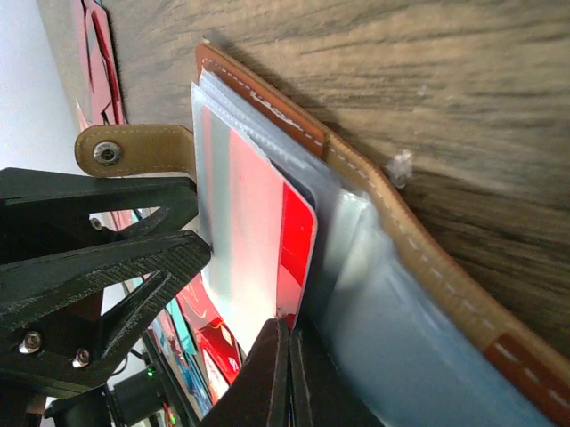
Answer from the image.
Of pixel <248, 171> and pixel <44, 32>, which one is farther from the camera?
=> Pixel <44, 32>
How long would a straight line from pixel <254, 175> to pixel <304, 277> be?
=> 0.027 m
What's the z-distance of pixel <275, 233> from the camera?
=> 0.082 m
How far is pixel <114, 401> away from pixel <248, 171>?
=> 0.509 m
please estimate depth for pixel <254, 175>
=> 0.084 m
